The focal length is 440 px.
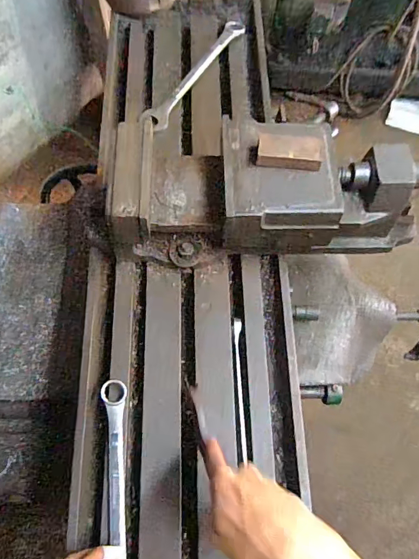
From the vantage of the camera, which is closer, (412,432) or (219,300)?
(219,300)

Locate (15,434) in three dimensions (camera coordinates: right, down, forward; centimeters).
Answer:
(-33.5, 26.7, 69.4)

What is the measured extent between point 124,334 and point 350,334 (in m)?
0.401

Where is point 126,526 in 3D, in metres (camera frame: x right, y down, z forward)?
(-0.089, 0.265, 0.427)

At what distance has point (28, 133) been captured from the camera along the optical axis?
5.895 ft

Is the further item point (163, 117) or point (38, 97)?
point (38, 97)

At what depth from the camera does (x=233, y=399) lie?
506 mm

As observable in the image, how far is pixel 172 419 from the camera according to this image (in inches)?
19.37

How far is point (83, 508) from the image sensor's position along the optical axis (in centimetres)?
45.3

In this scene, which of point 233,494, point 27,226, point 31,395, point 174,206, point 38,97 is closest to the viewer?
point 233,494

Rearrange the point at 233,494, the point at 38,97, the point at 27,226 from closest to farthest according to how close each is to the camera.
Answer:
the point at 233,494, the point at 27,226, the point at 38,97

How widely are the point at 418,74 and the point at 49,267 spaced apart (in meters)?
1.788

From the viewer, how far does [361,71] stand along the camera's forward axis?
78.20 inches

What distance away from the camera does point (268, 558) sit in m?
0.281

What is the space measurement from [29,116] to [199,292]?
4.943 ft

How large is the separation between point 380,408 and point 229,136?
124.9cm

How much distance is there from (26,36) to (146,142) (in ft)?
4.485

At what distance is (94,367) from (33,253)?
14.11 inches

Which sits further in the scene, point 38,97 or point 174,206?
point 38,97

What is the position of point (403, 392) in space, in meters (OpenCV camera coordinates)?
(0.647, 0.390, 1.488)

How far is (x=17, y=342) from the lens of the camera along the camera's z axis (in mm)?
703

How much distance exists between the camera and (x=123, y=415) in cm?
48.2

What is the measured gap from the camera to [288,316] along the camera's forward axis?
0.561 metres
